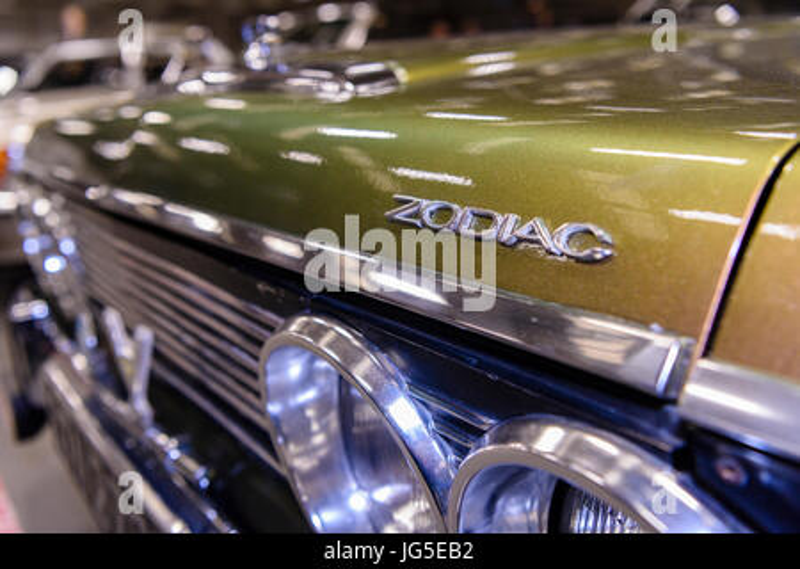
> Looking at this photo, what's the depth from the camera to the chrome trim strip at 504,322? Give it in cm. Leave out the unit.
120.2
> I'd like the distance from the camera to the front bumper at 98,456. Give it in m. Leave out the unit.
1.953
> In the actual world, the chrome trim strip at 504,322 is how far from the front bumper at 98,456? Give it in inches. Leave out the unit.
39.6
